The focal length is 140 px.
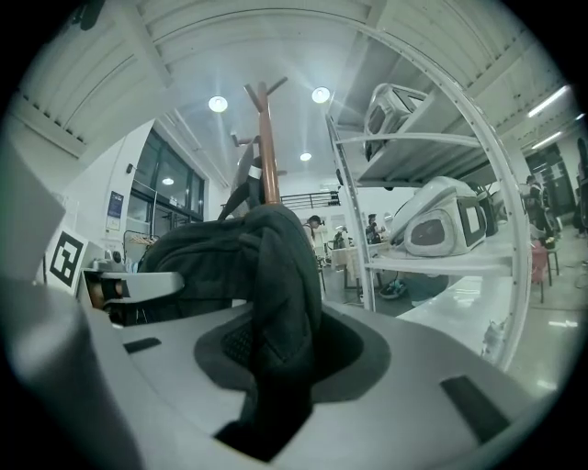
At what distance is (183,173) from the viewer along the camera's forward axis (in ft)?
12.725

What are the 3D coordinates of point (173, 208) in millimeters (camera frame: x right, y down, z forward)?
(-3551, -718, 3335)

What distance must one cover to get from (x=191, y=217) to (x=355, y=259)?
512.7cm

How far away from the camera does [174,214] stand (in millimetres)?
3387

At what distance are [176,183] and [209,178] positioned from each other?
1.748 meters

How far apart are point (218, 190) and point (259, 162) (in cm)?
664.6

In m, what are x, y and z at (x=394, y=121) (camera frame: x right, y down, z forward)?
(0.325, -0.357, 0.312)

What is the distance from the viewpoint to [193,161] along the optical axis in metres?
3.951

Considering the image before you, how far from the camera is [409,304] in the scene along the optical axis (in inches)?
47.00

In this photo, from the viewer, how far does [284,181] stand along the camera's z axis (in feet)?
19.892

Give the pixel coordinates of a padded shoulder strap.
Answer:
(280, 294)

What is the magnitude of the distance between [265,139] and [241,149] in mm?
5180

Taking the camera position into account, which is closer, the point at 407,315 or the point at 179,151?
the point at 407,315

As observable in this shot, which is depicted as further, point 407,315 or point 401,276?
point 401,276

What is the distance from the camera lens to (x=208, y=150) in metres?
4.006

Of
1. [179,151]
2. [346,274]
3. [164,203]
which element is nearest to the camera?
[346,274]

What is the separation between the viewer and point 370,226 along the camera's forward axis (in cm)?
347.7

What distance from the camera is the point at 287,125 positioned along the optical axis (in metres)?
3.620
